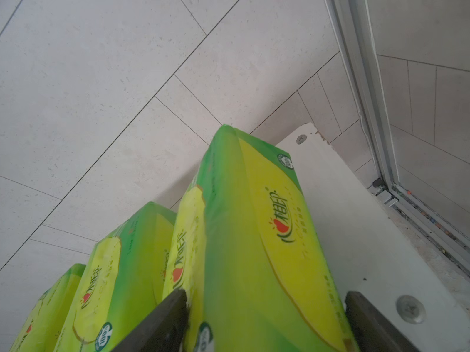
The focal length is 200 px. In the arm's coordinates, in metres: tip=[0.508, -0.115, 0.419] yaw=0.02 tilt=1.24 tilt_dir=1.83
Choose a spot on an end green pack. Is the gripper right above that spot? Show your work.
End green pack: pixel (266, 228)
Going straight down, the gripper lands at: (265, 298)
Offset right in the image ≈ 0.015 m
Offset up in the image ≈ 0.022 m
Image right, in the arm's axes = (cos(yaw), sin(yaw)) = (cos(0.02), sin(0.02)) = (1.000, 0.020)
Image up, in the arm's axes = (-sin(yaw), cos(yaw)) = (-0.020, 1.000)
Move = offset right × image right + offset up × image up = 0.015 × (1.000, 0.020) + 0.022 × (-0.020, 1.000) = (0.015, 0.022) m
New position = tip + move = (0.508, -0.115) + (0.015, 0.022) = (0.523, -0.093) m
Distance to move = √(0.015² + 0.022²) = 0.027 m
Lined up (within 0.02 m)? 0.027 ≥ 0.02, so no
